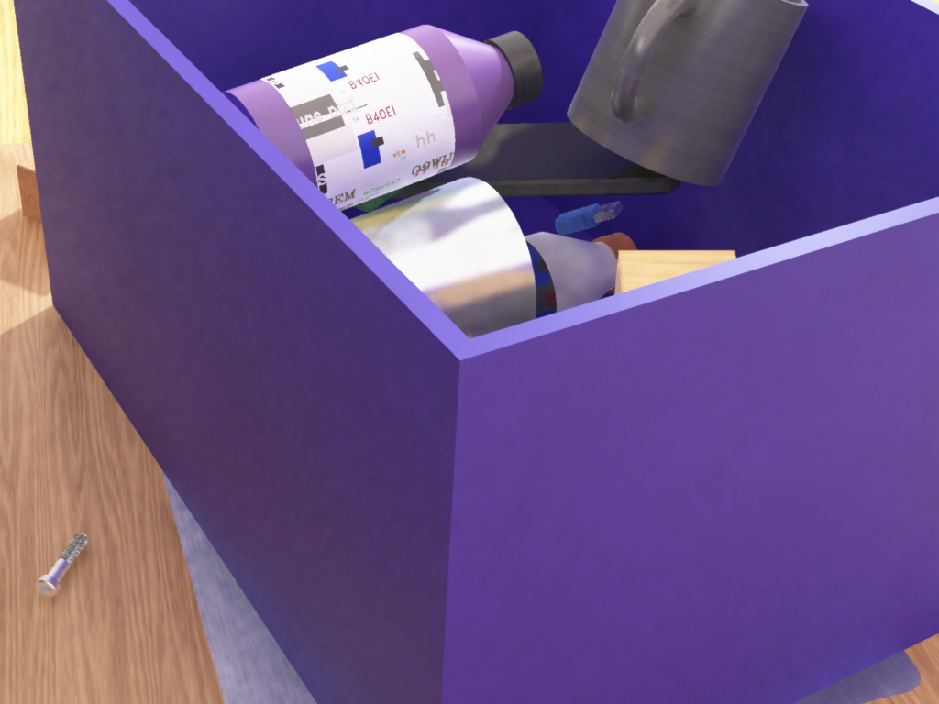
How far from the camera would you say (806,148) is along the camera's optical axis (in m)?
0.70

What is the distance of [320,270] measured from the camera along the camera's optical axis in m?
0.47

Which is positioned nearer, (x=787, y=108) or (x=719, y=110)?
(x=719, y=110)

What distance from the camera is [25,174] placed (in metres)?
0.86

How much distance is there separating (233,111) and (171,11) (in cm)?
25.3

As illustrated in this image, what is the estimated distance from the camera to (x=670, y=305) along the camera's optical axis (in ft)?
1.44

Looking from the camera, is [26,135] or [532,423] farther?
[26,135]

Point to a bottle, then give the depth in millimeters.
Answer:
(392,108), 590 millimeters

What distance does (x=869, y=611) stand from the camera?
59.9 cm

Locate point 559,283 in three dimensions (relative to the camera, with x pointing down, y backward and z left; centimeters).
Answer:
(-3.4, -76.6, -4.5)

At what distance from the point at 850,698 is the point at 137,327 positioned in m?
0.34

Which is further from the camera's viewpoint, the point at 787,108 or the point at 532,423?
the point at 787,108

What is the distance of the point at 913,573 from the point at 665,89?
21.7 centimetres

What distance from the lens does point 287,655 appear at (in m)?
0.61

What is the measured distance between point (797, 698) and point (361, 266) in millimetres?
279

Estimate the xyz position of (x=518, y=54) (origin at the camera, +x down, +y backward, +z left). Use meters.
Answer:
(-0.122, -0.629, -0.020)

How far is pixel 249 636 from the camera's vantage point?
0.62m

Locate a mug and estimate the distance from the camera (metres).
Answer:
[682, 81], 0.625 metres

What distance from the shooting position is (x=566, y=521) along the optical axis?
46.6 centimetres
